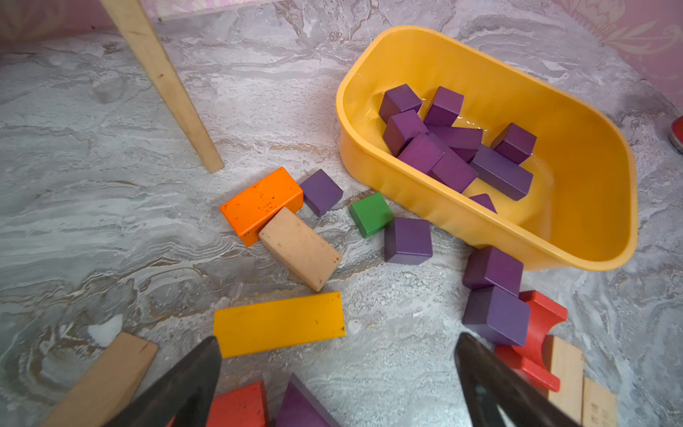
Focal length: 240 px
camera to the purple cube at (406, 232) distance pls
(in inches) 8
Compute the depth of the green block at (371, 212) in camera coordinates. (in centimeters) 21
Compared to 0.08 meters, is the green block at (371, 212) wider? No.
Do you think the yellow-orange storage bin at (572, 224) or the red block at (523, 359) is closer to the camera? red block
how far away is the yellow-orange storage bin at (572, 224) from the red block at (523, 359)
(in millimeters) 130
